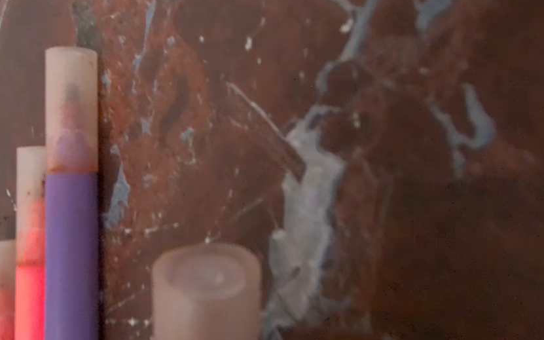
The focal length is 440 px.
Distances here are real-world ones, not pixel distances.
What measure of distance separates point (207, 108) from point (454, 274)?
0.06 m

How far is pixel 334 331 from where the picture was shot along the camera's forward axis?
0.09 m

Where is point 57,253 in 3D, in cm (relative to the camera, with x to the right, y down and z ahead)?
(-6.3, 2.3, 12.3)

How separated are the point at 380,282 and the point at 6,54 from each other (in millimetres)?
164

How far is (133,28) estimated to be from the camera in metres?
0.12

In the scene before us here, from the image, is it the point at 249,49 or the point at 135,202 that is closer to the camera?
the point at 249,49

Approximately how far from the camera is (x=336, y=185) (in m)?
0.09

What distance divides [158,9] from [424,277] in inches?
3.52

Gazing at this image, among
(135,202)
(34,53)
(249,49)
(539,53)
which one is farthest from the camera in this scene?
(34,53)

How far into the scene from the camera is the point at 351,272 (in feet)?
0.30

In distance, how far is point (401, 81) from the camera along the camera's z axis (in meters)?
0.08

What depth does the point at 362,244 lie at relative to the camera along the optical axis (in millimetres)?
89

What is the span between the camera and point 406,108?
0.276 ft

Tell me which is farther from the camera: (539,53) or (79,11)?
(79,11)

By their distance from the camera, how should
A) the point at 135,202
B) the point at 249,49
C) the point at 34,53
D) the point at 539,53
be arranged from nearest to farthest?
the point at 539,53 < the point at 249,49 < the point at 135,202 < the point at 34,53

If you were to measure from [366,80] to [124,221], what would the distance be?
0.08m

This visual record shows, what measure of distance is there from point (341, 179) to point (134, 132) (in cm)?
6.3

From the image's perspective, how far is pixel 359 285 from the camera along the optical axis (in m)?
0.09

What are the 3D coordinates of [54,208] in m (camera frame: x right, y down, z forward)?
(-0.065, 0.011, 0.123)

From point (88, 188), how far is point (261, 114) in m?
0.06

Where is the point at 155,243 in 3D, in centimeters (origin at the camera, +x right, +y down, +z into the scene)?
(-3.2, 1.9, 11.9)

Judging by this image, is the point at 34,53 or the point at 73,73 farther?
the point at 34,53

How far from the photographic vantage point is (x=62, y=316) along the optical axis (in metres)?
0.12
